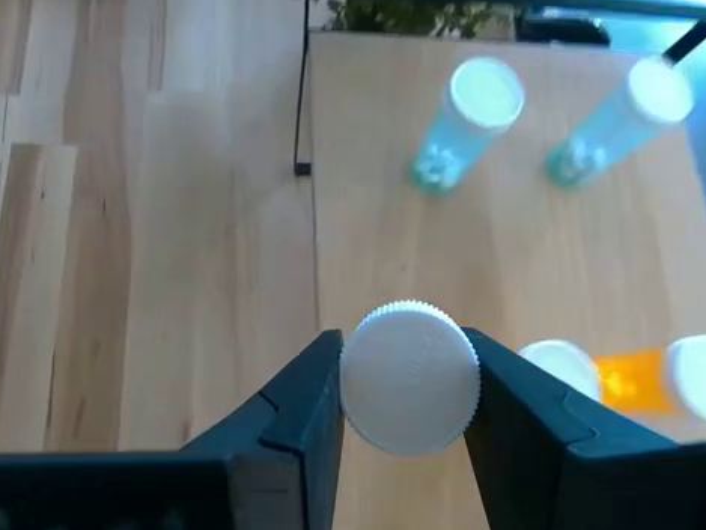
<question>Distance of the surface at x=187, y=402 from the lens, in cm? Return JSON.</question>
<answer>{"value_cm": 32.2}</answer>
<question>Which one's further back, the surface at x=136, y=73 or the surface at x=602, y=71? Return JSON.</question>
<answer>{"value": "surface at x=136, y=73"}</answer>
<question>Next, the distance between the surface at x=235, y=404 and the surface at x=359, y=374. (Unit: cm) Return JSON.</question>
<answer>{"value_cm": 26.3}</answer>
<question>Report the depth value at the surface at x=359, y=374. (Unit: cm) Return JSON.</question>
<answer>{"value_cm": 8.7}</answer>
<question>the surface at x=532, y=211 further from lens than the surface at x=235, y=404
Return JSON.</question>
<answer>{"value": false}</answer>
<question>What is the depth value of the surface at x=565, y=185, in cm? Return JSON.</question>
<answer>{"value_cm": 23.9}</answer>
